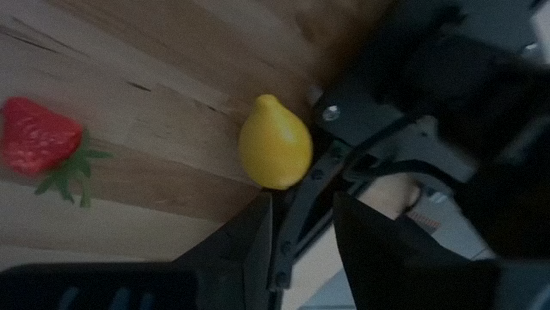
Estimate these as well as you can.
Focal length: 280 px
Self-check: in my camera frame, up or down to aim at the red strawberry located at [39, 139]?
up
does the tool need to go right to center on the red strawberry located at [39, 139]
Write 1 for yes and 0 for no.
0
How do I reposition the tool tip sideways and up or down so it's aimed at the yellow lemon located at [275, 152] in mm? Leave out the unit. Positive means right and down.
(-13, -2)
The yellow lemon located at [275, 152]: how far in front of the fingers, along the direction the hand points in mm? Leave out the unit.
52
